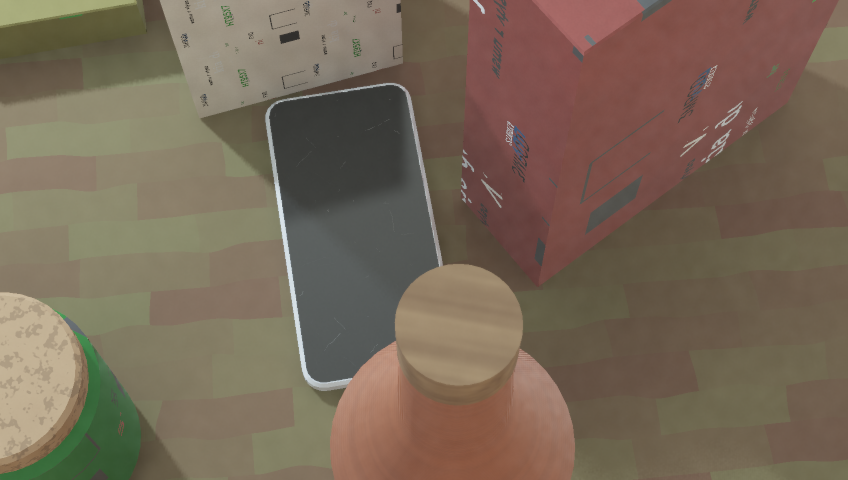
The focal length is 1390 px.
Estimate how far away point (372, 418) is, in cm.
40.0
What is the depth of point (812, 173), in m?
0.671
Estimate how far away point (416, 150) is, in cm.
66.7
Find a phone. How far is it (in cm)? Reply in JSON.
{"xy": [349, 221], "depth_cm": 65.4}
